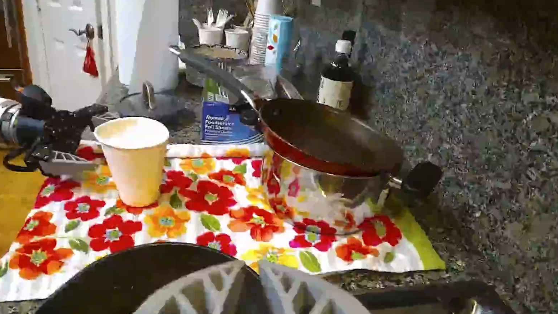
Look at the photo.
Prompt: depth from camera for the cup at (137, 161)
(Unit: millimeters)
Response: Estimated at 438 mm.

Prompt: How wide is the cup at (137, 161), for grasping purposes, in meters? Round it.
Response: That'd be about 0.08 m.

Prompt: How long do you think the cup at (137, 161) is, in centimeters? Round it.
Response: Approximately 12 cm.

